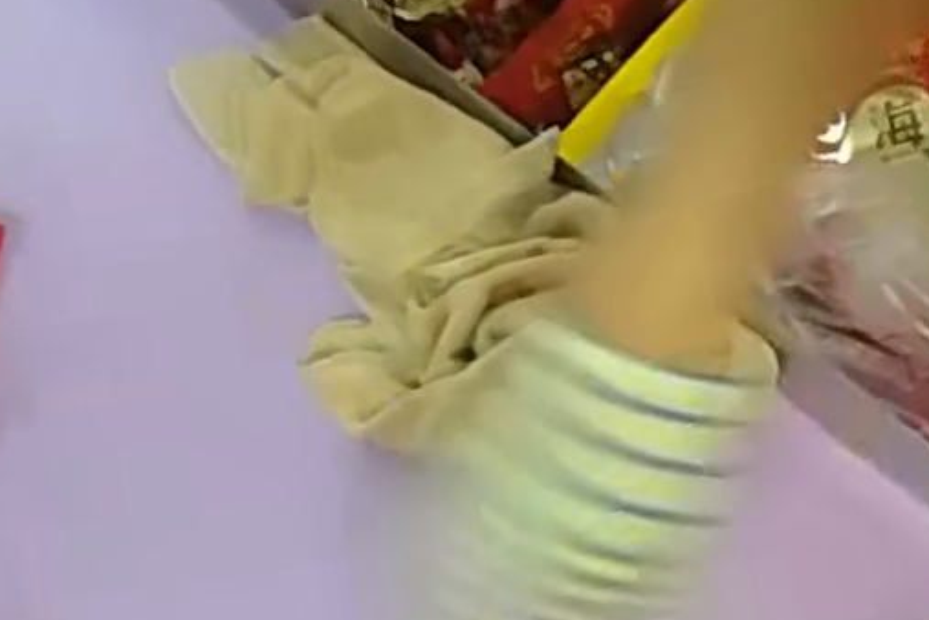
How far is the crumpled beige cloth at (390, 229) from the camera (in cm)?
50.9
